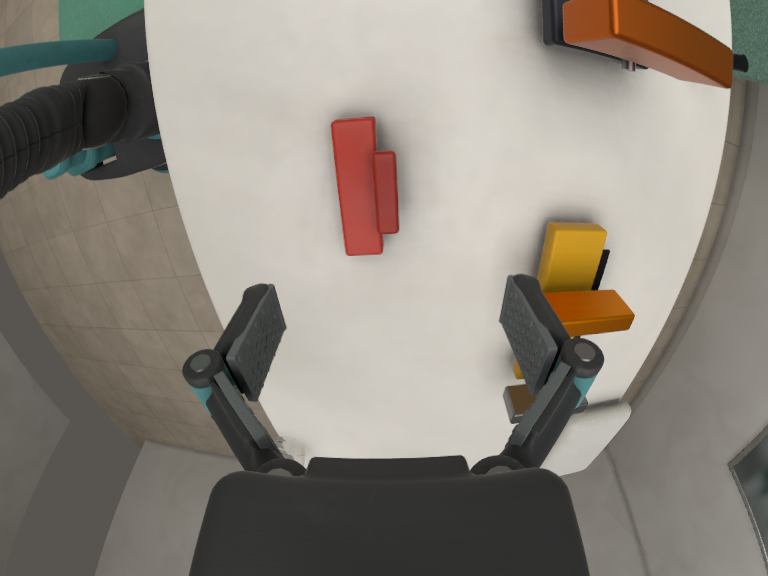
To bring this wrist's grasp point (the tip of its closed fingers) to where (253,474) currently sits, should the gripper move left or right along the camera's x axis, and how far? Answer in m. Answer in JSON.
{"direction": "left", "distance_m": 0.028}

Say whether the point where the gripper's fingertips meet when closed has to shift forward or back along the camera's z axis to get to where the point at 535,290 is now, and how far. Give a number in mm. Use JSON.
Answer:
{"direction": "back", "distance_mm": 20}

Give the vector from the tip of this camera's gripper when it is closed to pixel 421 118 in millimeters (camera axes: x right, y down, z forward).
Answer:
(24, -128, 75)

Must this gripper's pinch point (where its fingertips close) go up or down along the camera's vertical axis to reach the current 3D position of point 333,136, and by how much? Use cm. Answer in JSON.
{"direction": "up", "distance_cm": 10.8}

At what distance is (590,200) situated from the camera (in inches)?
9.40

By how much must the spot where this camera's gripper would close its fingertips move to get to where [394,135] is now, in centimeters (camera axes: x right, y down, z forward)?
(0.5, -11.7, 8.3)

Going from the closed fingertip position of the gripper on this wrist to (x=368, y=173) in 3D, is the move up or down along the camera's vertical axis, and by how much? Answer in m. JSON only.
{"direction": "up", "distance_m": 0.085}

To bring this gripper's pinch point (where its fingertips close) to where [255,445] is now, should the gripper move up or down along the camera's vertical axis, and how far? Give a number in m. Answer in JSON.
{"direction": "down", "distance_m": 0.035}

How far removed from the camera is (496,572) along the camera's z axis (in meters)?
0.03

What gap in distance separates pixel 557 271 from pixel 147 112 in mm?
636

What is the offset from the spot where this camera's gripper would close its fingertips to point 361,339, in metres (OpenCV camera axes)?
(-0.026, 0.047, 0.195)

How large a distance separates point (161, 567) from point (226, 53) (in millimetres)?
2730

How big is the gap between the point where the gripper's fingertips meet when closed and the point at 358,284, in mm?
159

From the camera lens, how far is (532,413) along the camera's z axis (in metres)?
0.07

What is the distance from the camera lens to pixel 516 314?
0.386 ft

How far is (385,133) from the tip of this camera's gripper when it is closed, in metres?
0.14

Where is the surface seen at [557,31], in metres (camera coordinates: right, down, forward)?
(0.113, -0.167, 0.143)

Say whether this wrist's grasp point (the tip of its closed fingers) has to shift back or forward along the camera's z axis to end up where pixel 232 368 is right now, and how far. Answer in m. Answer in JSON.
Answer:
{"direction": "back", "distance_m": 0.038}

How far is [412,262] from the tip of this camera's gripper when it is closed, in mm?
147

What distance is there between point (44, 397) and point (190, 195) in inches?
166.85
